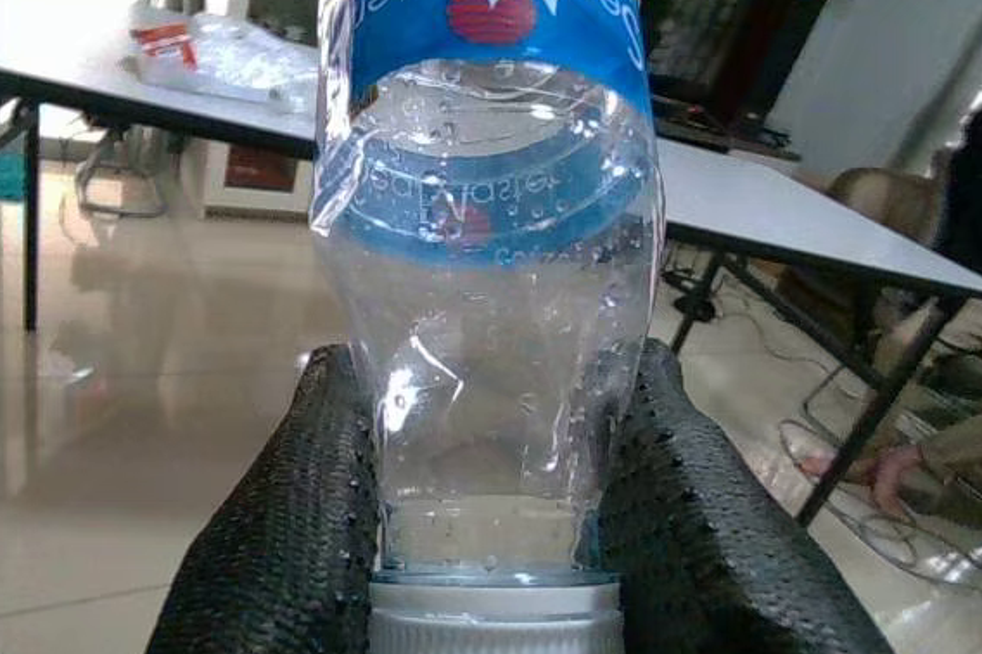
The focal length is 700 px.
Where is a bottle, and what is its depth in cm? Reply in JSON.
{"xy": [488, 208], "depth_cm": 8.4}
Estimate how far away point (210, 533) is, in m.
0.064
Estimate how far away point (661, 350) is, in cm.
9.2
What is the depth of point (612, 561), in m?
0.075
